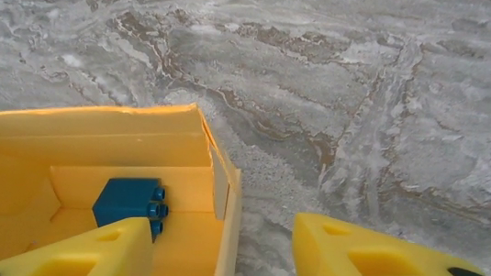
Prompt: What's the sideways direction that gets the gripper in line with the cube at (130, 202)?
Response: left

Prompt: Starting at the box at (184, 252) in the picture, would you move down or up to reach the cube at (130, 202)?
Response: up

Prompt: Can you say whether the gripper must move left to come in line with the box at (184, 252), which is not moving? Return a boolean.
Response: true

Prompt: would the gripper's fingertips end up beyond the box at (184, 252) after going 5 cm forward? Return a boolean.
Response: false

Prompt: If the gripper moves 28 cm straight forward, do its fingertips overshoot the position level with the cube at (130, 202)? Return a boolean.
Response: true

